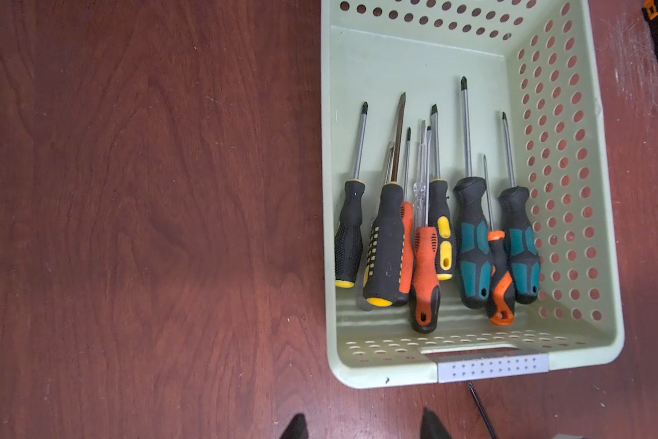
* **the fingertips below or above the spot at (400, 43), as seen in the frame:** below
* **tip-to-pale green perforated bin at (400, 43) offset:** right 32mm, up 135mm, forward 282mm
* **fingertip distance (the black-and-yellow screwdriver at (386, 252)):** 134mm
